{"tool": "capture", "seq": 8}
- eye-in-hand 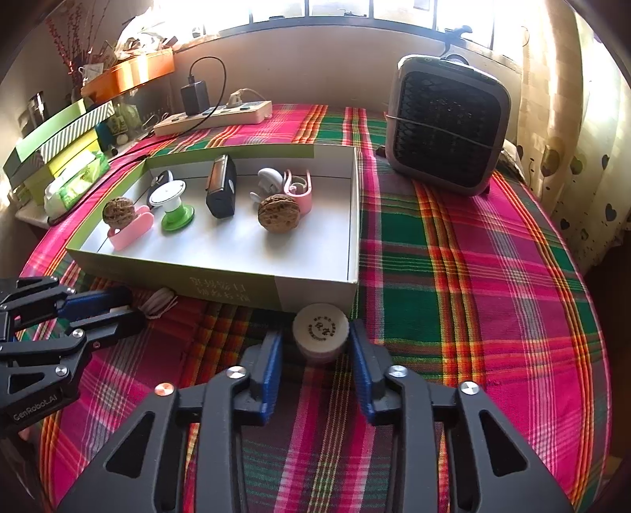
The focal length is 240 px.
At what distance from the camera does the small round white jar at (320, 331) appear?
11.0 centimeters

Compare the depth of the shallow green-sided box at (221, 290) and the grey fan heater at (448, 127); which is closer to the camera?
the shallow green-sided box

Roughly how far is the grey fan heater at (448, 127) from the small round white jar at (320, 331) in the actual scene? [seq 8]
19.9 centimeters

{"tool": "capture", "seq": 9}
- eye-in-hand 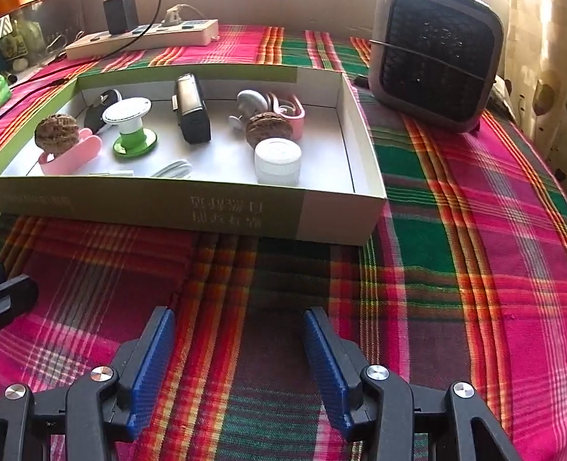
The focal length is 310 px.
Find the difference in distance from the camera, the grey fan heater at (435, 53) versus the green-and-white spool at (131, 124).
3.1 centimeters

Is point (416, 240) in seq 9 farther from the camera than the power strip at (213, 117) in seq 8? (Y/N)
N

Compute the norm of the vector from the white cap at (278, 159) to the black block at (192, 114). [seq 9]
6.7 centimeters

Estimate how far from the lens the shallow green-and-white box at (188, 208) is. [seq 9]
13.8 centimeters

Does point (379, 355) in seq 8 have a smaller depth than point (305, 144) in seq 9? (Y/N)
Y

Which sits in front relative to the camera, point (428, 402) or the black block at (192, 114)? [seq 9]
point (428, 402)

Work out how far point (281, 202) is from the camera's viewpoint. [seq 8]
16.0 centimeters

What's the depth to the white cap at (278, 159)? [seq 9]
16.4 centimeters

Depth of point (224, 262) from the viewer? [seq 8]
15.9 centimeters

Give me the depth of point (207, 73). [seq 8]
43.2 centimeters

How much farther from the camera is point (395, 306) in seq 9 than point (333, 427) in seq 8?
4.0 centimeters

